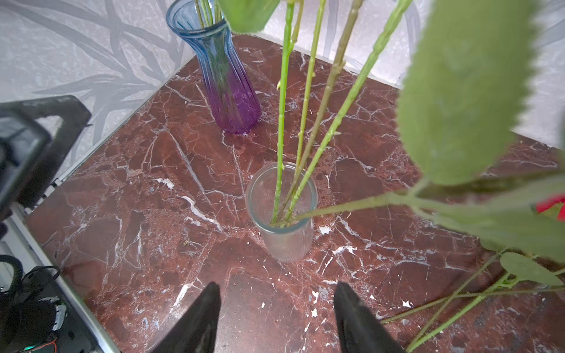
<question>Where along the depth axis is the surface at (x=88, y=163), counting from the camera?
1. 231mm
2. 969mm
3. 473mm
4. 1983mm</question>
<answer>3.</answer>
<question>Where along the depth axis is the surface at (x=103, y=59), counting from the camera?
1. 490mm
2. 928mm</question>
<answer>1.</answer>
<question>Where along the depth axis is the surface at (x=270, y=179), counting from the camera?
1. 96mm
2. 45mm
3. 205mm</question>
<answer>3.</answer>
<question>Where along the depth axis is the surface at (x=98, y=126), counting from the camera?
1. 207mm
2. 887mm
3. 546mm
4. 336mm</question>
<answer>3.</answer>
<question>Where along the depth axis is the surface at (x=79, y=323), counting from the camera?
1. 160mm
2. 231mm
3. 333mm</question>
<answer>3.</answer>
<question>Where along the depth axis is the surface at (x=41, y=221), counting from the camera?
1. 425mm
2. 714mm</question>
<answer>1.</answer>
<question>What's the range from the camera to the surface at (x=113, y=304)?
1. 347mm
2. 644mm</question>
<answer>1.</answer>
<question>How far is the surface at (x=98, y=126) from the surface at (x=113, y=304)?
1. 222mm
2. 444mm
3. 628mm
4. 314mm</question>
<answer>2.</answer>
